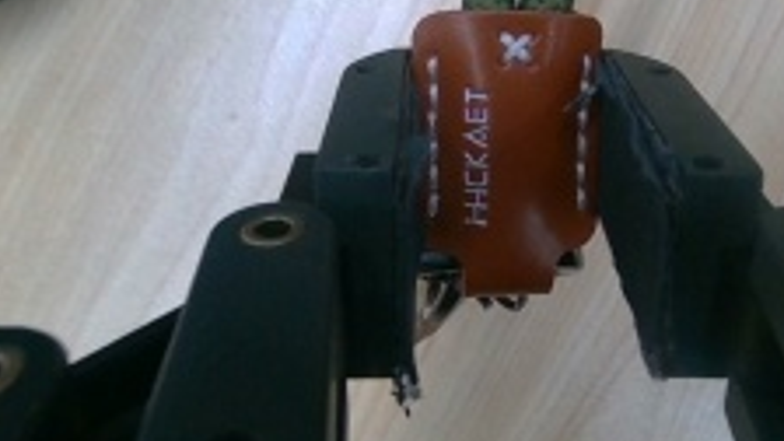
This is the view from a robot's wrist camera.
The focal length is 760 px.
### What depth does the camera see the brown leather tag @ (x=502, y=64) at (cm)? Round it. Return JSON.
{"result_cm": 9}

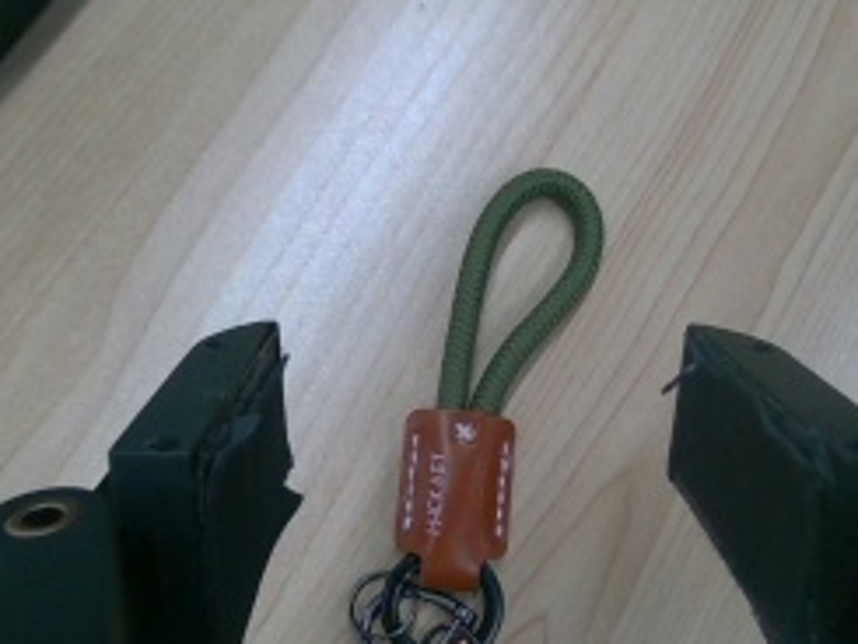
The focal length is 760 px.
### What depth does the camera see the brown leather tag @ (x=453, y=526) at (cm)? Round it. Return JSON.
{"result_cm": 17}

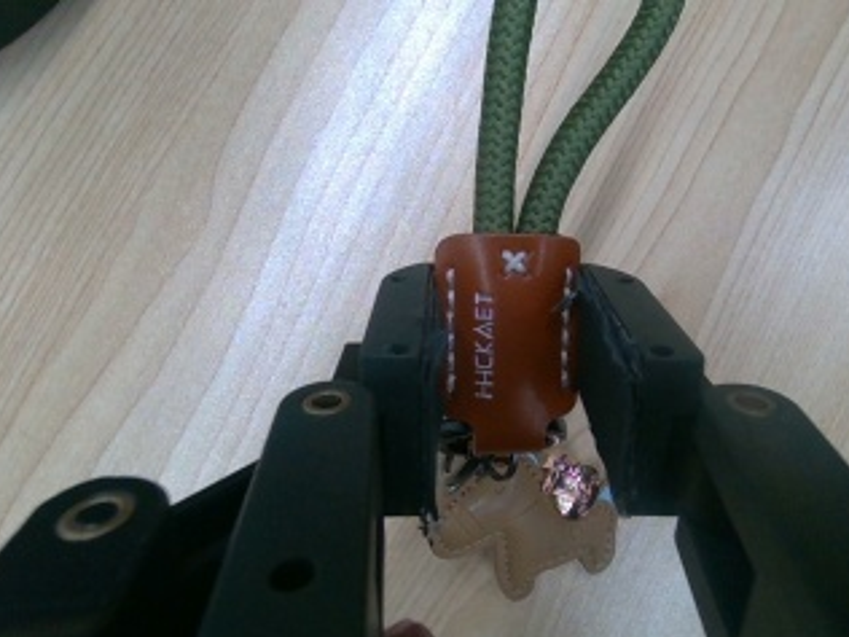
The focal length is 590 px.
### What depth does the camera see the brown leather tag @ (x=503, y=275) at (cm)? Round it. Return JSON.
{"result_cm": 9}

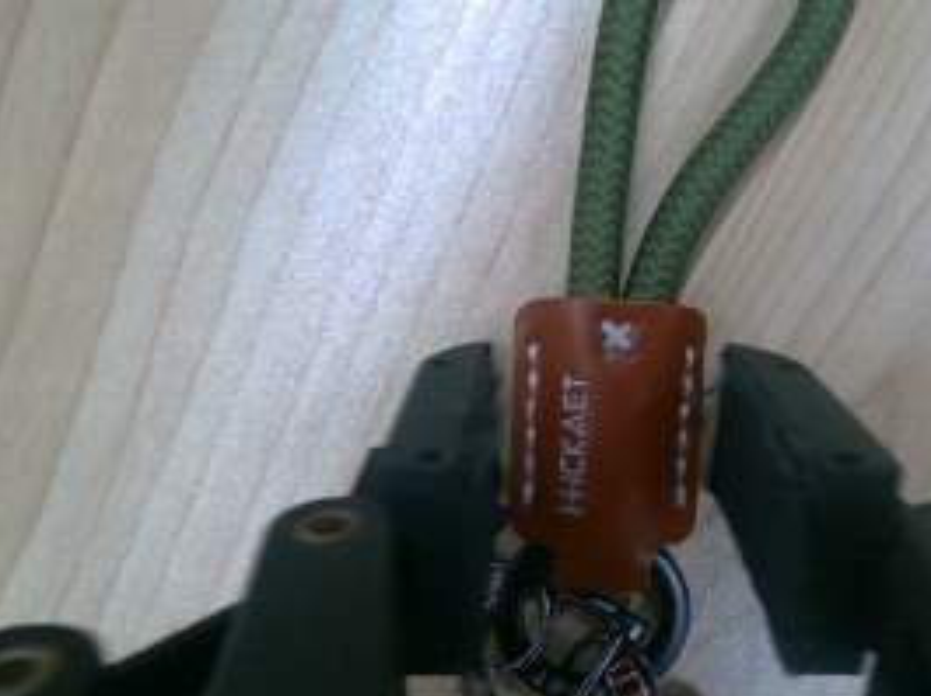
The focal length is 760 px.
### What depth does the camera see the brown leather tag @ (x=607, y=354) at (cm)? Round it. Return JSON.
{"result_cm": 10}

